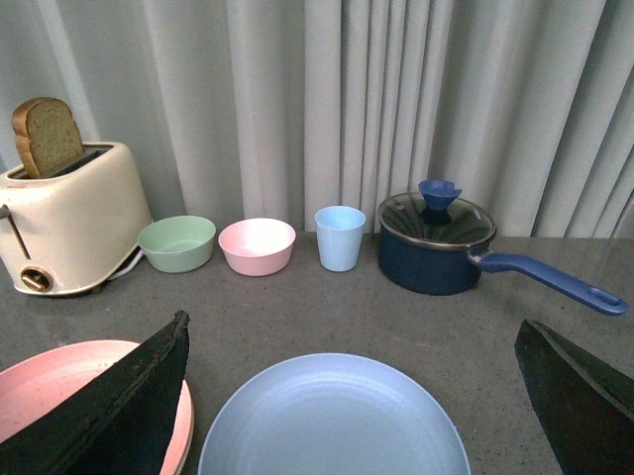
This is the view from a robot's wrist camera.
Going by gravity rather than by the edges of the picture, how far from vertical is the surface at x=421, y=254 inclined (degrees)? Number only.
6

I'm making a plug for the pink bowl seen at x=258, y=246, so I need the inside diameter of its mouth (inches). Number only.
4.2

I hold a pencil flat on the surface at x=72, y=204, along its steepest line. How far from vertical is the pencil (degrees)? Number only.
6

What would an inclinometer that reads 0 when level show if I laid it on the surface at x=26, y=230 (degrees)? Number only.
89

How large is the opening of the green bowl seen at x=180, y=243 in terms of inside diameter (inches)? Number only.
4.3

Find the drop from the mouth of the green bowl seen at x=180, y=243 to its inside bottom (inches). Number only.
1.4

